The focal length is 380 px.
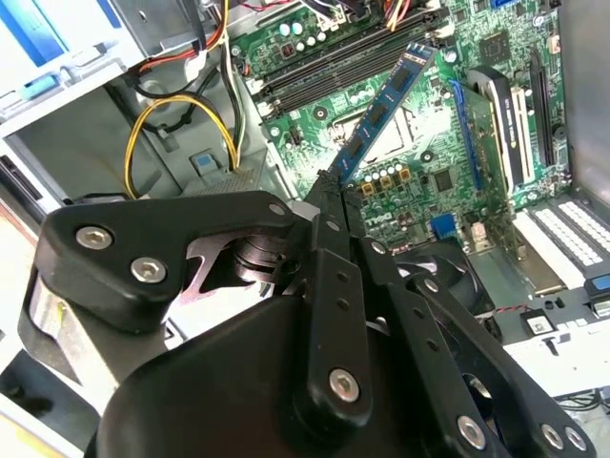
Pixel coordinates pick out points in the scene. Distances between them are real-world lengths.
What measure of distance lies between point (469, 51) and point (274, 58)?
0.508ft

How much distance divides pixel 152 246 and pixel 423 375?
60 mm

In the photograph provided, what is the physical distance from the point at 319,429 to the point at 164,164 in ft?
1.156

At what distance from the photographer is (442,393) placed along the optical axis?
0.232 feet

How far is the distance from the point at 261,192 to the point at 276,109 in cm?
22.0

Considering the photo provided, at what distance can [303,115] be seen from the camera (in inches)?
12.89

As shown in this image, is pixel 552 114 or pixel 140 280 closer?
pixel 140 280

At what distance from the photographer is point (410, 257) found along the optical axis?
13.26 inches

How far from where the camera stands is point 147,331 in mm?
73

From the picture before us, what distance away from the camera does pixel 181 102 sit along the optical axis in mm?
333

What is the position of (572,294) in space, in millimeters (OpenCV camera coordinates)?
(197, 49, 274)

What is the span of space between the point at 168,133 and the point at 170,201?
281mm

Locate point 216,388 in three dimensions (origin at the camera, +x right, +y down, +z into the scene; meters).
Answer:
(-0.014, 0.026, 0.060)

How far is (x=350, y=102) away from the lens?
1.051 ft

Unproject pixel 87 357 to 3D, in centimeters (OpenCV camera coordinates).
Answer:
(-4.0, 2.4, 6.9)

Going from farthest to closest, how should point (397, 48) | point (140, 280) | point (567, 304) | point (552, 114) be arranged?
point (552, 114)
point (397, 48)
point (567, 304)
point (140, 280)

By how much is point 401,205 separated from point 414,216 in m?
0.018

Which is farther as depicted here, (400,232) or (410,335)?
(400,232)

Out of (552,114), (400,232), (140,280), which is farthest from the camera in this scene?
(400,232)

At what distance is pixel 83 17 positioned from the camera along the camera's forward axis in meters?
0.153

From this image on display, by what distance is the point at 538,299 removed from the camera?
0.282 metres

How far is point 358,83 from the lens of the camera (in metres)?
0.312
